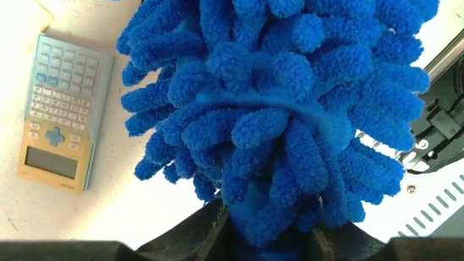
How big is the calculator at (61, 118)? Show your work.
True size ≈ 15.8 cm
Opposite edges: (48, 184), (76, 45)
Size in the image = √((76 - 48)² + (184 - 45)²) = 142 px
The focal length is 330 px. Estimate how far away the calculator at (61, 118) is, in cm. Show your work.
Depth = focal length · true size / size in the image = 330 · 15.8 / 142 = 36.7 cm
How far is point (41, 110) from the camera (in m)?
0.355
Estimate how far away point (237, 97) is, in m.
0.093
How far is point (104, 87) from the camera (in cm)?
35.4
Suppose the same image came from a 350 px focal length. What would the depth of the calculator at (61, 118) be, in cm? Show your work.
Depth = focal length · true size / size in the image = 350 · 15.8 / 142 = 38.9 cm
